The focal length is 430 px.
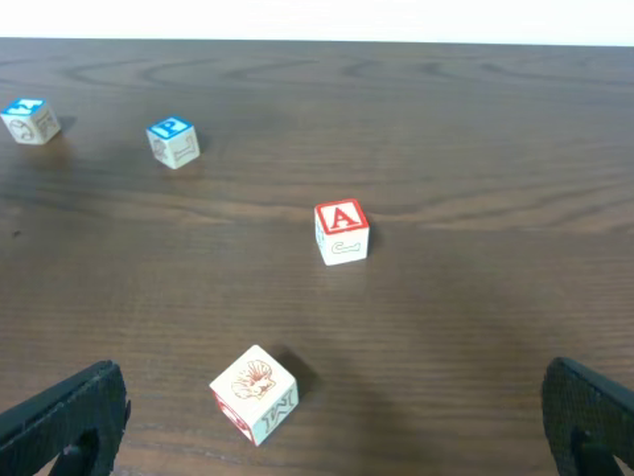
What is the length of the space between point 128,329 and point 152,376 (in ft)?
0.123

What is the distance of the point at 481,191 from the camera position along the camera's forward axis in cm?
34.5

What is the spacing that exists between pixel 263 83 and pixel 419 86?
0.568ft

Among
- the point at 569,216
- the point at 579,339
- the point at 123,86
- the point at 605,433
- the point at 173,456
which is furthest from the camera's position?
the point at 123,86

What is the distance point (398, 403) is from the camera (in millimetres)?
227

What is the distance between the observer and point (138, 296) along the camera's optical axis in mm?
280

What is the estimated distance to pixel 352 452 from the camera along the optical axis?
21.1 cm

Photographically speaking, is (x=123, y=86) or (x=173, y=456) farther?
(x=123, y=86)

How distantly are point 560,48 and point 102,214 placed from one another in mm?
566

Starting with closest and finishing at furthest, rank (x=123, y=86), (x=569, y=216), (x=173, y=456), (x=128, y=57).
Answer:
(x=173, y=456) → (x=569, y=216) → (x=123, y=86) → (x=128, y=57)

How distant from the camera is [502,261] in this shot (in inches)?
11.55

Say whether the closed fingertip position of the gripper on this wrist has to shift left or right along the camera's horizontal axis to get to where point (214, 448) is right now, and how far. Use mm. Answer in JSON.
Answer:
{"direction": "left", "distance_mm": 53}

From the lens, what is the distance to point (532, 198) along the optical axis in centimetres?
33.8

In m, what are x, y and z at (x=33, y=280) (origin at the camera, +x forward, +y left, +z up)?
(0.291, 0.190, -0.029)

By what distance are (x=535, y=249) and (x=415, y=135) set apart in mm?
159

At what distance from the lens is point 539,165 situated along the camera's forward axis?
36.6 cm

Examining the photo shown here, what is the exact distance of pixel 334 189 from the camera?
0.350 metres

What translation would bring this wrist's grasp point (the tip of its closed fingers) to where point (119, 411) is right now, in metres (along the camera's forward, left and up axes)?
(0.003, 0.047, -0.005)

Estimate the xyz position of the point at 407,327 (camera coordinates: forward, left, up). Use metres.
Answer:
(0.259, -0.055, -0.054)

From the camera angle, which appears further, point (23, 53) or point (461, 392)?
point (23, 53)

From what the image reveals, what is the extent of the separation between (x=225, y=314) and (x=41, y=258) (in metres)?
0.145

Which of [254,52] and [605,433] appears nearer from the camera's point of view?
[605,433]

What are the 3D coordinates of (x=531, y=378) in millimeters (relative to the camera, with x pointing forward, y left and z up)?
(235, -120, -78)

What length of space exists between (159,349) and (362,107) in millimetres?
306

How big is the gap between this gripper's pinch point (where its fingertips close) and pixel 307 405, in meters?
0.144

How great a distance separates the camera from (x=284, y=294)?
0.279 metres

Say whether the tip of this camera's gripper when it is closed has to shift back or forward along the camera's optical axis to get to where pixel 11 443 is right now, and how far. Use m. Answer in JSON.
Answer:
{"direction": "back", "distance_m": 0.026}
